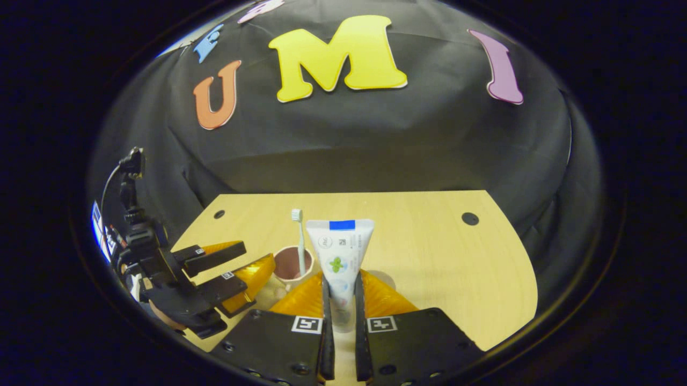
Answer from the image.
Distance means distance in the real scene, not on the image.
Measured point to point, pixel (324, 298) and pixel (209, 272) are 0.431 meters apart.
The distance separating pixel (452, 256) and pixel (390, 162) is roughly 0.319 meters.
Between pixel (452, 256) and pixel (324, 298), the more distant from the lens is pixel (452, 256).
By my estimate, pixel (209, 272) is 0.307 meters from the camera.
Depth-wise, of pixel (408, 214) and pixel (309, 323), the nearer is pixel (309, 323).
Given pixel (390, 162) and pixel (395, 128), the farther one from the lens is pixel (390, 162).
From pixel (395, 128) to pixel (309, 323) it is 0.444 meters.
